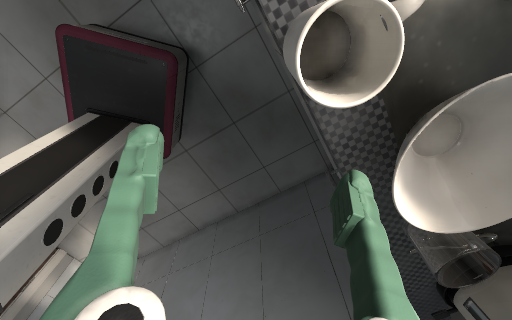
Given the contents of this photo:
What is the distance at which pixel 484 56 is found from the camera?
0.26 meters

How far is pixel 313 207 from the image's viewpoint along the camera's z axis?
112.9cm

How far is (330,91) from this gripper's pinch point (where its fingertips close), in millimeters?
134

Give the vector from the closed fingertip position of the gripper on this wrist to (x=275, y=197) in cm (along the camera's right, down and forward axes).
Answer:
(11.5, 21.3, 121.1)

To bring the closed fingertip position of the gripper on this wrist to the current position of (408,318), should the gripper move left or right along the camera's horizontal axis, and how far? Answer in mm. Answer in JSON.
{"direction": "right", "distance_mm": 46}

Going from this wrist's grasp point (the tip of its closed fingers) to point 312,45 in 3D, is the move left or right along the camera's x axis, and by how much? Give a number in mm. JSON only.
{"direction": "right", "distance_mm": 62}

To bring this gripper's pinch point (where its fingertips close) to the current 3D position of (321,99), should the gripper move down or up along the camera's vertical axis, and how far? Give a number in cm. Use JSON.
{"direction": "up", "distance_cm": 5.5}

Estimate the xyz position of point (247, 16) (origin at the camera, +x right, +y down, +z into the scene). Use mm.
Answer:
(-34, -570, 918)

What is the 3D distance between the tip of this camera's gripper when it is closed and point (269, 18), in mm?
185

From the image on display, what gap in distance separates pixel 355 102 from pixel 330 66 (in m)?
0.09

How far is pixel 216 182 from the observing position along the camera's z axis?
1.32 m

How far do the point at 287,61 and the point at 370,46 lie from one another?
0.244 ft

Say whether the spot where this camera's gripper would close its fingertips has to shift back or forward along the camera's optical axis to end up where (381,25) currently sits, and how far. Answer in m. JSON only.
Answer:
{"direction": "forward", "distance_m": 0.044}

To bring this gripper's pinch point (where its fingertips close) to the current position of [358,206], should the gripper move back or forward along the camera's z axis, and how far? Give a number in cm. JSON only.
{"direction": "back", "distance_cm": 2.6}

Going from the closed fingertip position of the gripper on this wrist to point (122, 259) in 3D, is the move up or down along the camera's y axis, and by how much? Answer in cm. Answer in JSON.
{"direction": "down", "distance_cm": 2.1}

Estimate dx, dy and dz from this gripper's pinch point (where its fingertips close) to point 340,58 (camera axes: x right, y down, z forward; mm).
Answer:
(94, -117, 118)

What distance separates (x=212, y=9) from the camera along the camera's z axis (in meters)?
0.91

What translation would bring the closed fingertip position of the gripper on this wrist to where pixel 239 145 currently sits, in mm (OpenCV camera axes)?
(-84, -81, 1066)

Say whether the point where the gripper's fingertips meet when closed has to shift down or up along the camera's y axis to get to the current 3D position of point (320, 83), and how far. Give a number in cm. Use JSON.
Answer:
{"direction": "up", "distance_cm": 8.9}

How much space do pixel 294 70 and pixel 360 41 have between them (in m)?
0.10
